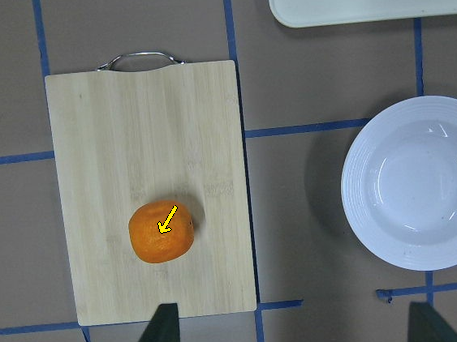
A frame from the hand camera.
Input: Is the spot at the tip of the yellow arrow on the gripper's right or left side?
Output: Left.
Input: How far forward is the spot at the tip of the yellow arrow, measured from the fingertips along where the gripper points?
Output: 27.1 centimeters.
